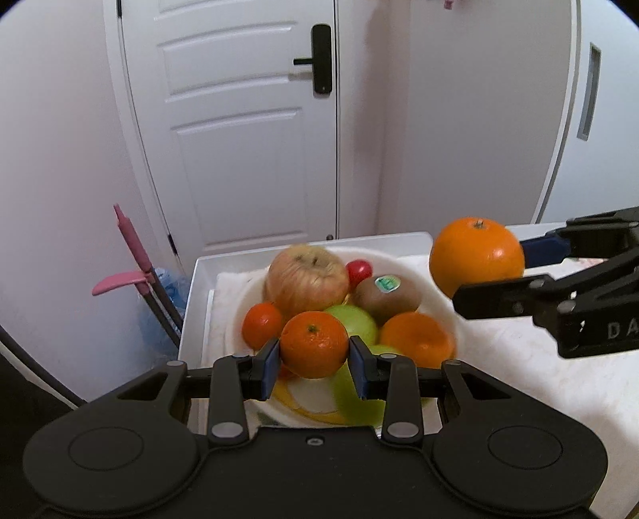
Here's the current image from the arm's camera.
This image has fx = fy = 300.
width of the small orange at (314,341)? approx. 3.2 cm
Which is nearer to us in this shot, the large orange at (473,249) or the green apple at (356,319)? the large orange
